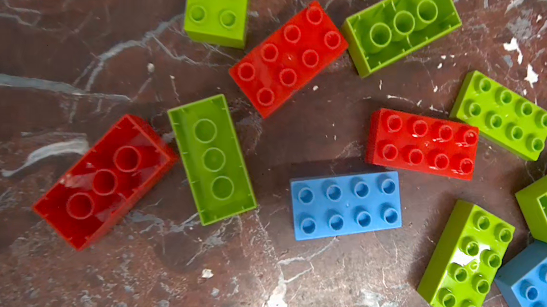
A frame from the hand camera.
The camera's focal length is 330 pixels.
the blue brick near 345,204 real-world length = 6.4cm
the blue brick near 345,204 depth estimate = 18.8cm
